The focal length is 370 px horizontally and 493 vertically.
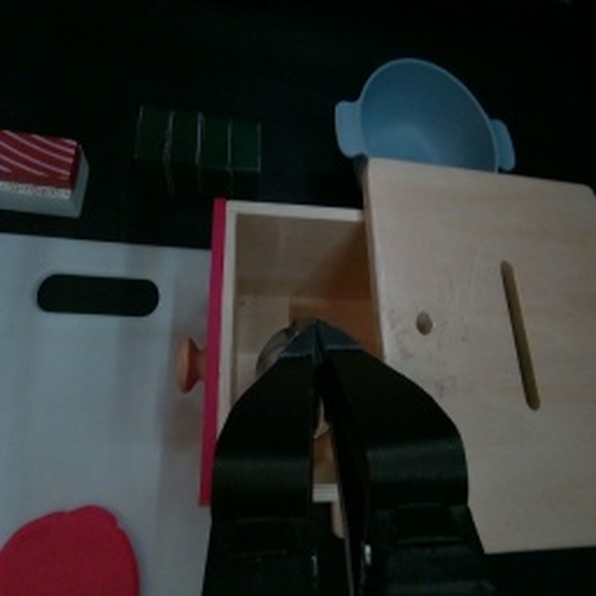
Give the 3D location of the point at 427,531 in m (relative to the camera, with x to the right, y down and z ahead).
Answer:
(0.025, 0.033, 0.068)

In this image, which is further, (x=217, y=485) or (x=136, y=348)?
(x=136, y=348)

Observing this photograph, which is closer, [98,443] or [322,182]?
[98,443]

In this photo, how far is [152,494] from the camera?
208 mm

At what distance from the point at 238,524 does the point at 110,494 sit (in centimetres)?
17.1

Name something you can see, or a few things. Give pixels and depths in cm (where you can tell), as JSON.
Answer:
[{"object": "red-and-white toy", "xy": [40, 168], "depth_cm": 24.2}, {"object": "dark green sushi roll", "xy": [201, 140]}, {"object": "cutter", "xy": [285, 345]}]

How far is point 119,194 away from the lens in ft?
0.889

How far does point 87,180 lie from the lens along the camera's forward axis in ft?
0.889

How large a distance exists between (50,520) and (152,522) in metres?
0.052

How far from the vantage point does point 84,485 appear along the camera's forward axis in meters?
0.204

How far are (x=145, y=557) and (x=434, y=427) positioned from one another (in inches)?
7.36

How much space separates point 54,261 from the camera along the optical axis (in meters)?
0.243

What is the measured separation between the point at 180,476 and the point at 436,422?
0.589ft

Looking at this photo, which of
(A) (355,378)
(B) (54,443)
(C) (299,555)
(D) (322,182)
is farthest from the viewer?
(D) (322,182)

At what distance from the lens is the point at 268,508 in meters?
0.071

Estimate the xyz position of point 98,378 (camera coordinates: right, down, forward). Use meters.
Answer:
(-0.122, 0.037, 0.224)

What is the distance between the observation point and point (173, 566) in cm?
20.1

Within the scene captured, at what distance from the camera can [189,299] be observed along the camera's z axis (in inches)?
9.84
